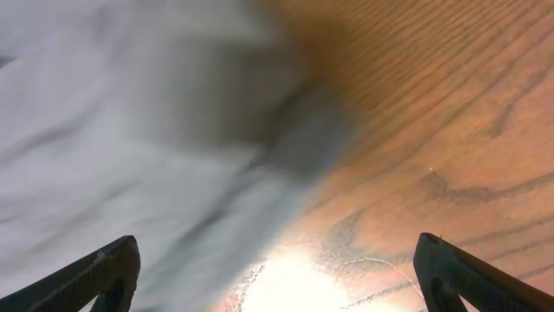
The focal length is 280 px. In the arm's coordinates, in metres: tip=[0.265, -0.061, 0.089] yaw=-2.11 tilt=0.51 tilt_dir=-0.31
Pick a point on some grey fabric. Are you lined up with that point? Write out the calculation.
Grey fabric: at (174, 133)
Where the gripper would land: (293, 214)
Gap right in the image ≈ -0.088 m
Gap up in the image ≈ 0.057 m
Image right, in the arm's axes = (cos(yaw), sin(yaw)) = (cos(-2.11), sin(-2.11)) = (-0.513, -0.858)
Image up, in the arm's axes = (-sin(yaw), cos(yaw)) = (0.858, -0.513)
Move = gap right × image right + gap up × image up = -0.088 × (-0.513, -0.858) + 0.057 × (0.858, -0.513) = (0.094, 0.046) m
New position = tip + move = (0.265, -0.061) + (0.094, 0.046) = (0.359, -0.015) m
Distance to move = √(0.094² + 0.046²) = 0.105 m
Lined up (within 0.02 m)? 0.105 ≥ 0.02, so no
